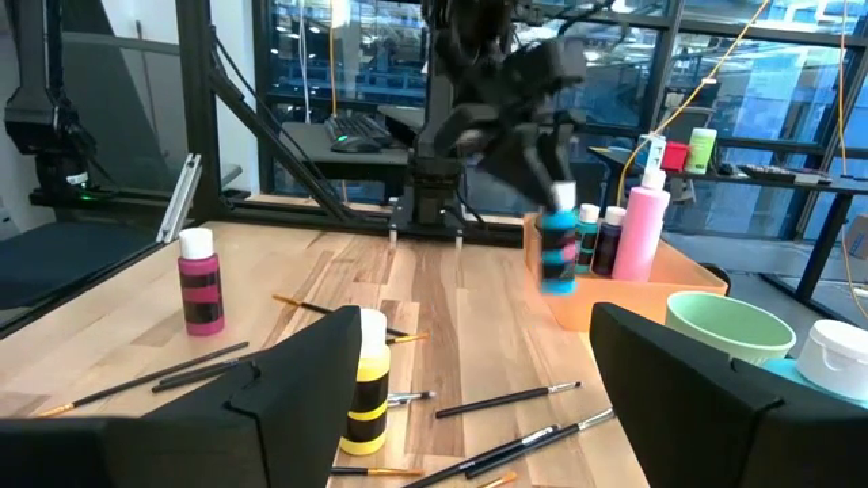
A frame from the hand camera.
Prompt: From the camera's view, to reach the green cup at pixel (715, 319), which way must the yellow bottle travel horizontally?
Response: Right

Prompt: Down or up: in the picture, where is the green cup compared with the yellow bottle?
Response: Up

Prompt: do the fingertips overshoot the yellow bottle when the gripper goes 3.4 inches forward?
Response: No

